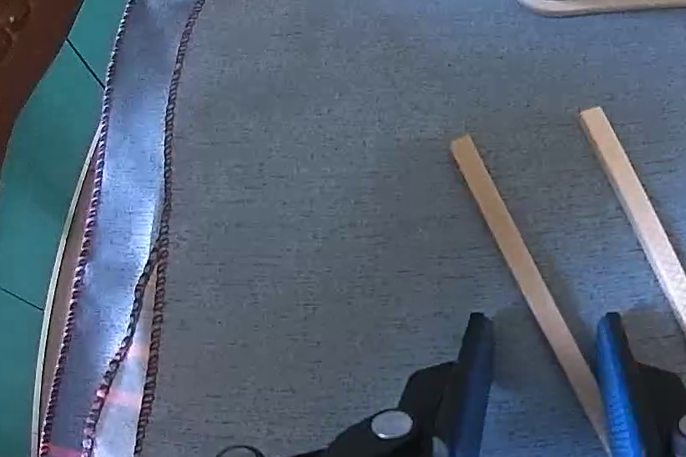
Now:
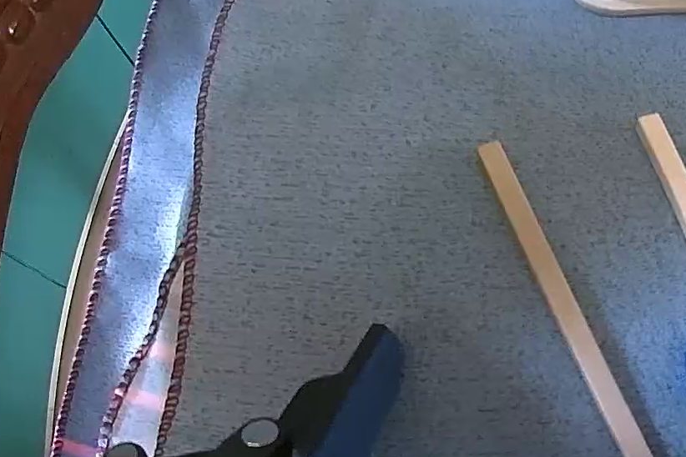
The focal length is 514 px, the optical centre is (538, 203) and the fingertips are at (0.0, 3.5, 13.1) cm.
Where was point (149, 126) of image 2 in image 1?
[120, 140]
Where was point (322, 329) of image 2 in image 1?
[284, 322]
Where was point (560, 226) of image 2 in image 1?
[509, 217]
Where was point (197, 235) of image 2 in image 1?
[168, 240]
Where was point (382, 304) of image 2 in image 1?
[342, 295]
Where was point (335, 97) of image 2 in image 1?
[293, 103]
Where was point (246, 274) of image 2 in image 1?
[213, 273]
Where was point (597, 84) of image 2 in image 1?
[541, 81]
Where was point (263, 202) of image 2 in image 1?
[228, 205]
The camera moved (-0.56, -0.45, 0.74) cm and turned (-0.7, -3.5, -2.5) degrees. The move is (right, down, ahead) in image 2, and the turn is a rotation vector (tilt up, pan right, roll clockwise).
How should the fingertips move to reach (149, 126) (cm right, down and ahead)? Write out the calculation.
Match in image 1: (120, 140)
Lens distortion: too large to triangulate
Depth ~ 14.6 cm
Right of the camera ~ -14.2 cm
Down from the camera ~ -2.8 cm
Offset = (right, down, depth) - fingertips = (-14.2, -2.8, 14.6) - (0.0, 3.5, 13.1) = (-14.2, -6.3, 1.5) cm
Between the fingers? no
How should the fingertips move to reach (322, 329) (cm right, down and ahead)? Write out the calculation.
Match in image 1: (284, 322)
Lens distortion: large, but it has little effect on this depth
Without the rotation = (284, 322) rotated by (0.7, 3.5, 2.5) degrees = (318, 302)
Shift in y = 302 - 329 = -27 px
Pixels from centre = 302 - 203 = 99 px
Depth = (focal length * move down - pixels from centre * move ahead) / shift = (514 * (-0.45) - 99 * 0.74) / (-27) = (-231.3 - 73.26) / (-27) = -304.56 / (-27) = 11.3 cm
Right of the camera ~ -5.2 cm
Down from the camera ~ 3.0 cm
Offset = (right, down, depth) - fingertips = (-5.2, 3.0, 11.3) - (0.0, 3.5, 13.1) = (-5.2, -0.5, -1.8) cm
Between the fingers? no
